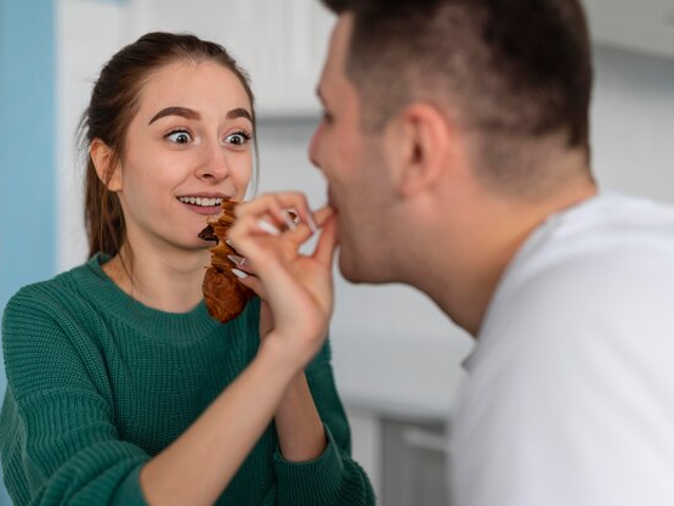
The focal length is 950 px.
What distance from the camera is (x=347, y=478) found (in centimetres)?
129

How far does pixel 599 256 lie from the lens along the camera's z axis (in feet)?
2.31

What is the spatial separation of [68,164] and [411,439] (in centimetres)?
105

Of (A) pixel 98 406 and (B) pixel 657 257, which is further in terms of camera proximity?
(A) pixel 98 406

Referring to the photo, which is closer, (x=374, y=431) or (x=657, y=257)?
(x=657, y=257)

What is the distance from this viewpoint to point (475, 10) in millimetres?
784

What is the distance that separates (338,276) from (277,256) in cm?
148

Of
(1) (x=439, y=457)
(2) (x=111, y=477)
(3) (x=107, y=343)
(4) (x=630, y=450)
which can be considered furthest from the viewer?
(1) (x=439, y=457)

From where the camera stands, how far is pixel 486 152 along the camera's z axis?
2.67ft

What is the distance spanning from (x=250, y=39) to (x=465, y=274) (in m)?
1.67

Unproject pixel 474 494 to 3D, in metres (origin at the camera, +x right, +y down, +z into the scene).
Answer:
(0.10, 0.17, 0.67)

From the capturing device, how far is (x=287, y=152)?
2.46 m

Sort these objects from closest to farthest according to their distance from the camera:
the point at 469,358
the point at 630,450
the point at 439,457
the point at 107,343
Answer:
the point at 630,450, the point at 469,358, the point at 107,343, the point at 439,457

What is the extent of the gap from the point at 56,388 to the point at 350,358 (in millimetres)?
1322

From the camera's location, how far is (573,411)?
63 centimetres

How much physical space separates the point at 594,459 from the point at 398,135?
329mm

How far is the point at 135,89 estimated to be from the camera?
1.30 m

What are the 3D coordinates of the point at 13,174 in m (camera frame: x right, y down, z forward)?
(-0.76, -0.18, 2.23)

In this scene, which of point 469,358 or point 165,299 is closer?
point 469,358

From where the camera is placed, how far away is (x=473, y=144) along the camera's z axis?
0.81 metres

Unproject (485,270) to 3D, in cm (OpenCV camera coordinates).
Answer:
(13, 2, 85)

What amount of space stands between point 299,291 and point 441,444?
135 cm

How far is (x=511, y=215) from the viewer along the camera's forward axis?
83cm
